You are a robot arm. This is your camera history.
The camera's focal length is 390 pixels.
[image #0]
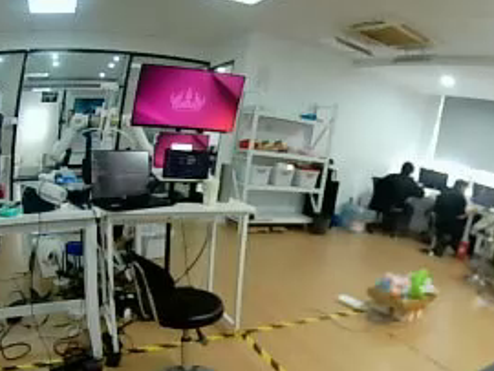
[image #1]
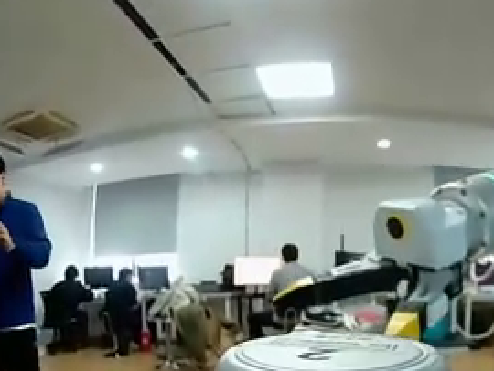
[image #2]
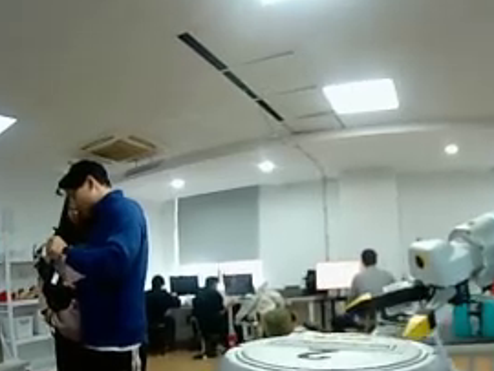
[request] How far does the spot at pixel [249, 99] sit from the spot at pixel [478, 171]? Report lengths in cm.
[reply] ~312 centimetres
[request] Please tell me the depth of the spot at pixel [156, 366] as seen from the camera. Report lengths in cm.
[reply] About 440 centimetres from the camera.
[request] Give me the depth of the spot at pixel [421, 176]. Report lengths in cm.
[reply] It's about 473 centimetres away.
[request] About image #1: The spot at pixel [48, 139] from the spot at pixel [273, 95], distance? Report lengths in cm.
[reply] Estimated: 266 centimetres.
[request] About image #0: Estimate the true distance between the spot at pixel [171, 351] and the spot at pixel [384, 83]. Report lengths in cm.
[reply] Straight line: 499 centimetres.
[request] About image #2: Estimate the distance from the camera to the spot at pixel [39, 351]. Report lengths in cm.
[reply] 391 centimetres.
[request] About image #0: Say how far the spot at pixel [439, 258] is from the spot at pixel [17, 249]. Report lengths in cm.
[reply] Straight line: 493 centimetres.
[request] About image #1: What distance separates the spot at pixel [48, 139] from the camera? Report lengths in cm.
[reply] Roughly 419 centimetres from the viewpoint.
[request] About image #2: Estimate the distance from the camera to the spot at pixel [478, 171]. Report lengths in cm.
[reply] Looks like 443 centimetres.
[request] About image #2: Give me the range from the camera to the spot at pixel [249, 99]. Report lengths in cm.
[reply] That's 351 centimetres.
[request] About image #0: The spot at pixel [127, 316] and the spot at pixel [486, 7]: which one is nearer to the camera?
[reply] The spot at pixel [127, 316] sits closer.
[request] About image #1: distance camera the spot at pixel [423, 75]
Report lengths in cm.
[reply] Roughly 296 centimetres.
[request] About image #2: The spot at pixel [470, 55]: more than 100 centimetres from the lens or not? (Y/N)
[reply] Y.
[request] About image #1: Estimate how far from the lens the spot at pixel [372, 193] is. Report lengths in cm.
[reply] Around 472 centimetres.
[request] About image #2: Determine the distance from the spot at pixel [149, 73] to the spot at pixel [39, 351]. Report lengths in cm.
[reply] About 336 centimetres, straight-line.
